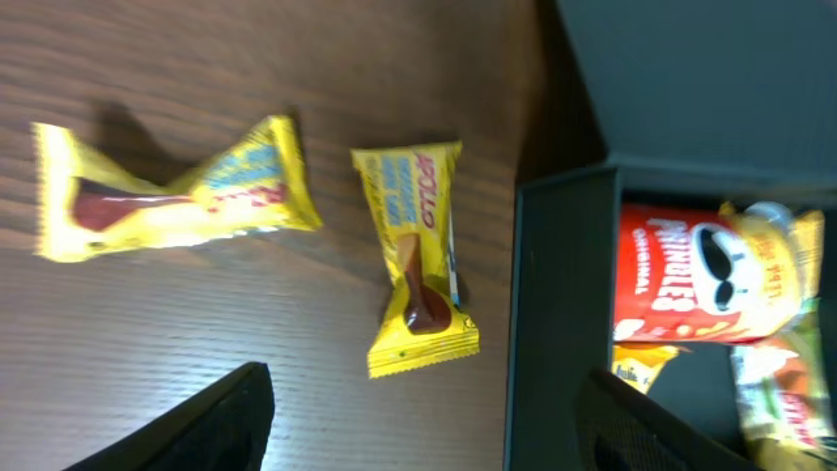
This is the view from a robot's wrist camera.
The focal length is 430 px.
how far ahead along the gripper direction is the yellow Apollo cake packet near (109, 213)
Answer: 79 mm
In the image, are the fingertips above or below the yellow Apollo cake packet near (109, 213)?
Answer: below
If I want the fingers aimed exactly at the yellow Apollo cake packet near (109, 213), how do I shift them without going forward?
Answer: left: 120 mm / up: 8 mm
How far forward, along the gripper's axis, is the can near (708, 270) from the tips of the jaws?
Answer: 82 mm
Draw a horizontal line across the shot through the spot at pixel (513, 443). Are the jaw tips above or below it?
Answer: above
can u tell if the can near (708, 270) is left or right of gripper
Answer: right
